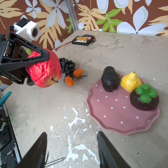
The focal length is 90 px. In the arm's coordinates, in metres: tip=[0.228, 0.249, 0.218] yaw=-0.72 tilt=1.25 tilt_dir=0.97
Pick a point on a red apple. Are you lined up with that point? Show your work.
Red apple: at (44, 72)
Spot straight below the gripper: (98, 162)
Offset right in the picture ≈ -0.048 m
Offset up in the picture ≈ 0.106 m
Picture right, in the arm's axes = (cos(yaw), sin(yaw)) = (cos(-0.72), sin(-0.72)) = (0.752, -0.659)
Picture up, in the arm's axes = (-sin(yaw), cos(yaw)) = (0.659, 0.752)
Move = offset right · picture right + offset up · picture up = -0.048 · (0.752, -0.659) + 0.106 · (0.659, 0.752) = (0.034, 0.111) m
Target = tip + move = (0.228, 0.249) + (0.034, 0.111) = (0.262, 0.360) m
Distance to move = √(0.034² + 0.111²) = 0.116 m
Lined up (within 0.02 m)? 0.116 ≥ 0.02, so no
